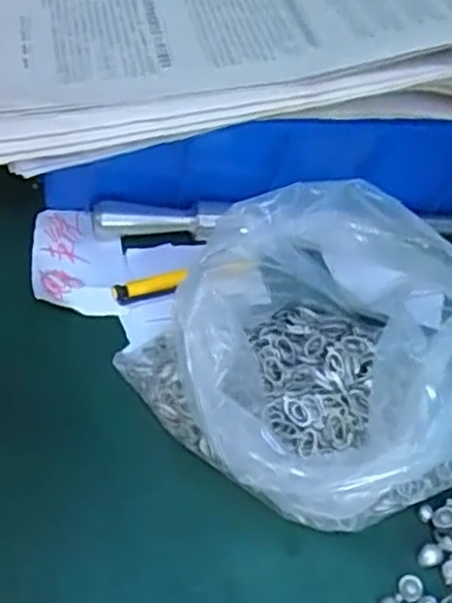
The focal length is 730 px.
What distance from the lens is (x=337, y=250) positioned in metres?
0.39

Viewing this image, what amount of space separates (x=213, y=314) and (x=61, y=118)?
123 mm

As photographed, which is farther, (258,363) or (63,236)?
(63,236)

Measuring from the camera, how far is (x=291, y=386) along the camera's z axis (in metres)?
0.38

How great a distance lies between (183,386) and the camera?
36.9cm

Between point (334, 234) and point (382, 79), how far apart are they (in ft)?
0.25

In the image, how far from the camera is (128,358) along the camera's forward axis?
387 millimetres

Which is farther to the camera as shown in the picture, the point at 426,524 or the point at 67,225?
the point at 67,225

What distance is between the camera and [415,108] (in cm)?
38.7

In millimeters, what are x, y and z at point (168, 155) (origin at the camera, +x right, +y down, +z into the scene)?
(-36, -88, 440)

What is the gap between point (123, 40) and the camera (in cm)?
38.6

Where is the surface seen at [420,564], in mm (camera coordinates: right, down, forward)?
(91, 124, 359)

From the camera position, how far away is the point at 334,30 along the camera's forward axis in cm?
38.2

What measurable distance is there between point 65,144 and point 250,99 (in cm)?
9.3

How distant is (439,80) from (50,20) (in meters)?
0.20

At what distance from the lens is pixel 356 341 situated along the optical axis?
1.329 feet

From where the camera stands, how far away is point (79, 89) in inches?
14.19

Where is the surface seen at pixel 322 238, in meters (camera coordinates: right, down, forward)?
(0.048, -0.032, 0.384)

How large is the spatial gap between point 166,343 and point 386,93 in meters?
0.17

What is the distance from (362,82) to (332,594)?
242 mm
